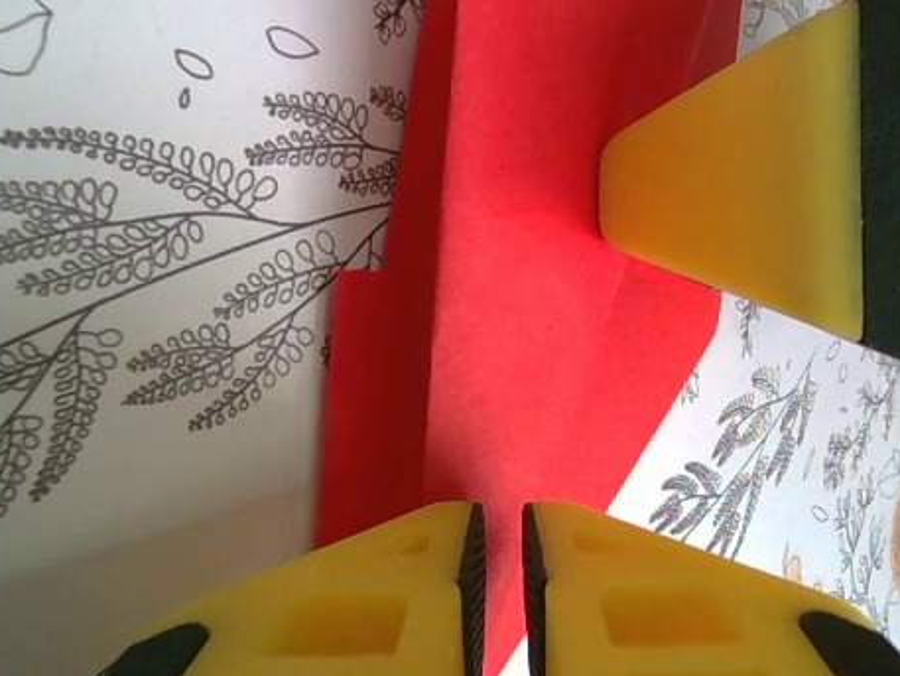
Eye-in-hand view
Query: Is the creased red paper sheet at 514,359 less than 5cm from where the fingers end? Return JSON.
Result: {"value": true}
